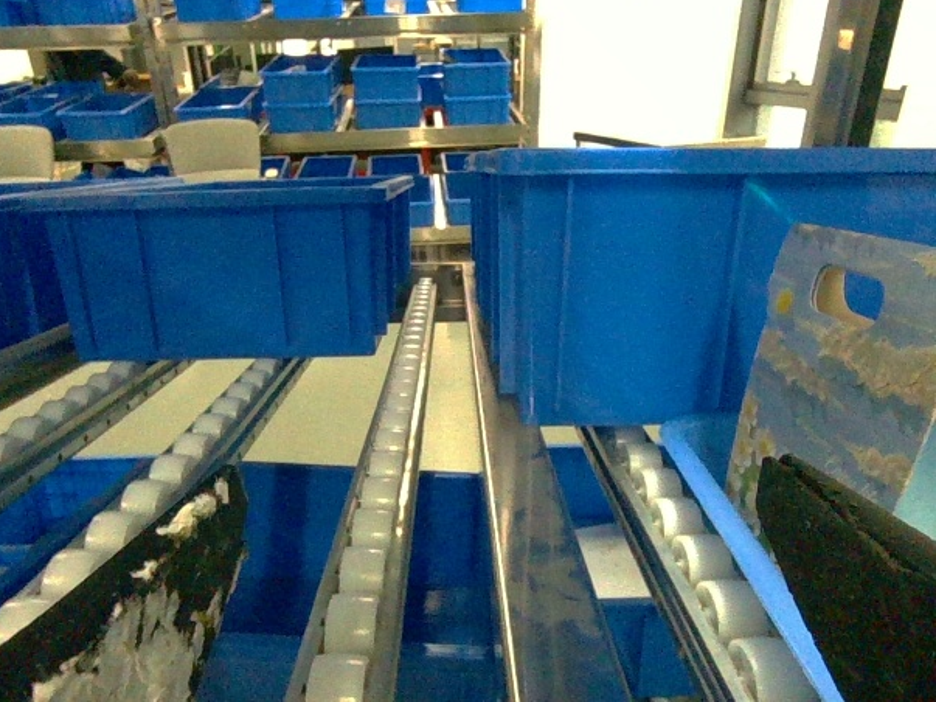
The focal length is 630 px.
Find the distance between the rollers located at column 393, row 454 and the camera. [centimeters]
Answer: 43.4 cm.
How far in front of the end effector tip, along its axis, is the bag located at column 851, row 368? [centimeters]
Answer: 11.9 cm.
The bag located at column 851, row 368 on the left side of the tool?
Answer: No.
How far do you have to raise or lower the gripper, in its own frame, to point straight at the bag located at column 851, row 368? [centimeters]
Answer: Down 5.7 cm.
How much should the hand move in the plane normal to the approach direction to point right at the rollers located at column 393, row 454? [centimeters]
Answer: Left 4.8 cm, down 21.8 cm.
